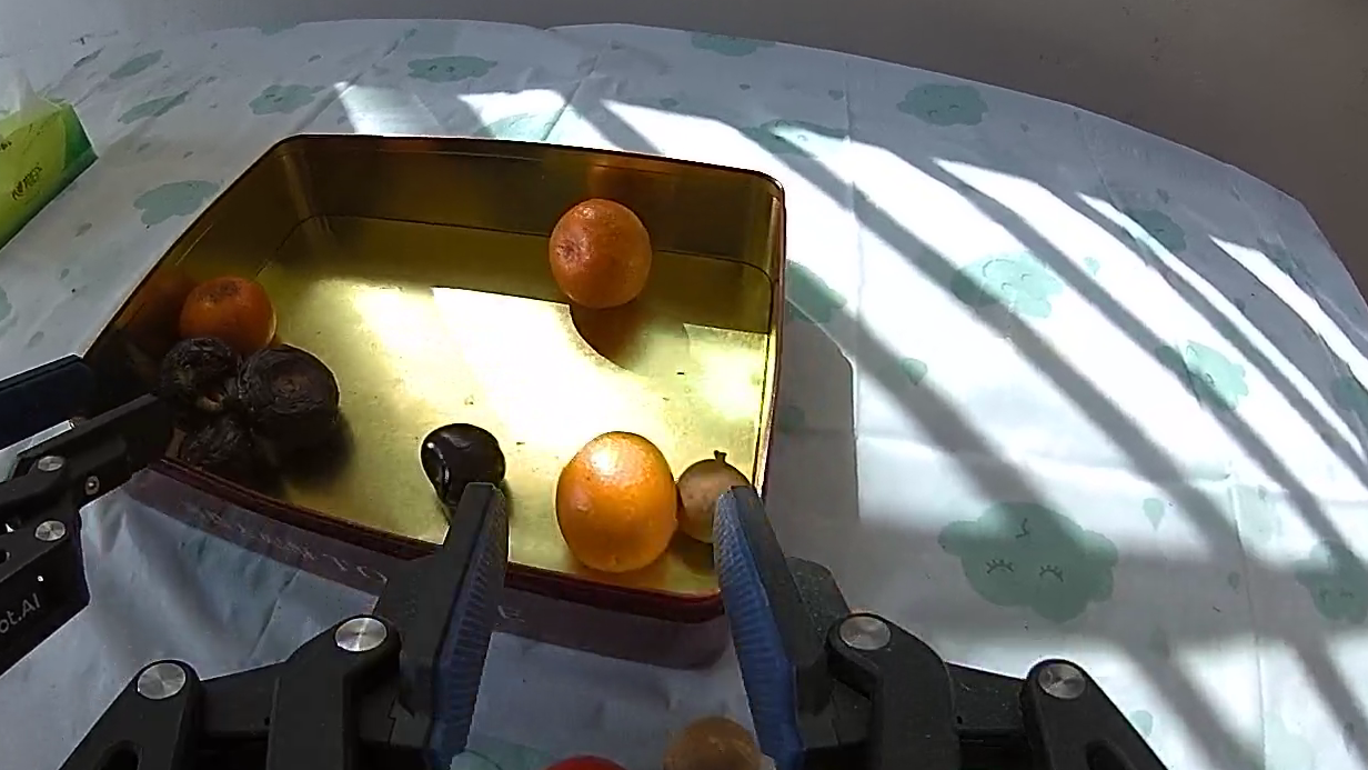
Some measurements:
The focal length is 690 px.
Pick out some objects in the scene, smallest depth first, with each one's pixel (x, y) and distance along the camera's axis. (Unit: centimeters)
orange fruit: [616, 498]; 18.4 cm
brown round fruit: [700, 487]; 19.2 cm
dark purple wrinkled fruit: [223, 447]; 20.3 cm
black shiny fruit: [453, 457]; 20.5 cm
dark purple wrinkled fruit: [197, 377]; 21.4 cm
dark purple wrinkled fruit: [287, 396]; 21.7 cm
orange fruit: [237, 311]; 24.3 cm
orange fruit: [600, 251]; 25.8 cm
gold metal tray: [415, 269]; 29.7 cm

